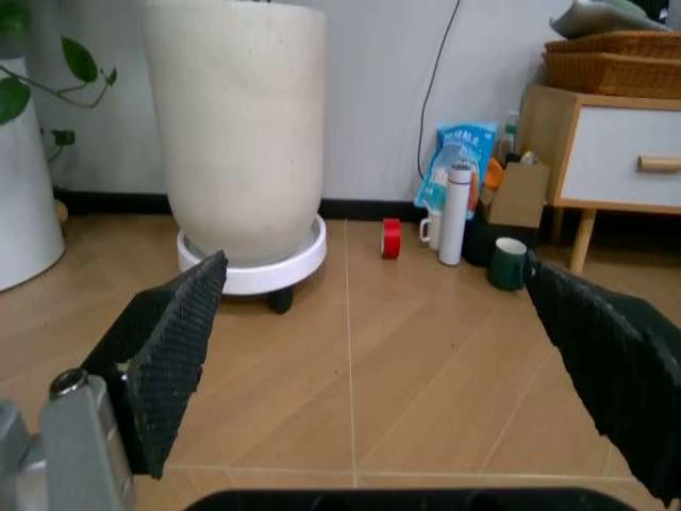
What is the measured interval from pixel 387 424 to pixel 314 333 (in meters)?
0.249

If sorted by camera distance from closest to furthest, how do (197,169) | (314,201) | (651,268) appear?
(197,169) → (314,201) → (651,268)

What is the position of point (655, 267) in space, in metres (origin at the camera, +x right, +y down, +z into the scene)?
(1.011, 0.022, 1.096)

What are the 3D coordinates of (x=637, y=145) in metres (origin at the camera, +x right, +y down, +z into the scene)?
(0.781, -0.223, 0.898)

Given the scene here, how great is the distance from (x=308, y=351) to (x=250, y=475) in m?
0.249

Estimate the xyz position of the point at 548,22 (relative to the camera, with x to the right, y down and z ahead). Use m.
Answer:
(0.670, -0.569, 1.099)

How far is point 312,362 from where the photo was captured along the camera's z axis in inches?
28.27

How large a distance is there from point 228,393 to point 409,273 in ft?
1.899

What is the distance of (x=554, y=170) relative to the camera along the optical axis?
3.128ft

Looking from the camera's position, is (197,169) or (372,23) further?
(372,23)

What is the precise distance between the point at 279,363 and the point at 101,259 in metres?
0.670

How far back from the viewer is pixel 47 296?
2.801 feet

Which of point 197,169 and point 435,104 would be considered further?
point 435,104

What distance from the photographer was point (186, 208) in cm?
72.9

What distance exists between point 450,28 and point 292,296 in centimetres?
82.3

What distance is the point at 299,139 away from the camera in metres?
0.728

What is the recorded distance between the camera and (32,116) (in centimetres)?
91.2

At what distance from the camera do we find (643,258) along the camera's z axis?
1.146 m

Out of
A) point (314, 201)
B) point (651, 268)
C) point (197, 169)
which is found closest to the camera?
point (197, 169)

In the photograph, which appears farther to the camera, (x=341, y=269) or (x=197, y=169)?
(x=341, y=269)

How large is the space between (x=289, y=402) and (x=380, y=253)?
553 millimetres

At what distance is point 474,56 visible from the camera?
1.131 meters

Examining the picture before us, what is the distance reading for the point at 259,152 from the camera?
683mm
